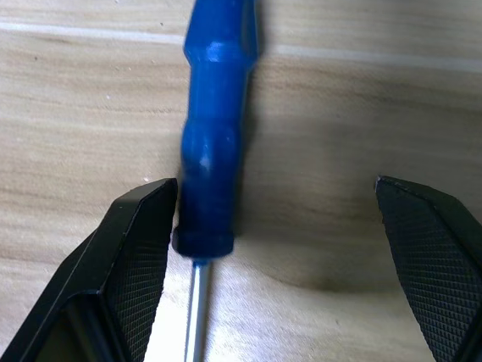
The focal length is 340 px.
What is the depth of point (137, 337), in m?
0.071
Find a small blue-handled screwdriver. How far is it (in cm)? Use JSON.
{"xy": [221, 44], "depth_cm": 9.9}
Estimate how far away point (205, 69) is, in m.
0.101
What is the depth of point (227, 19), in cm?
10.1
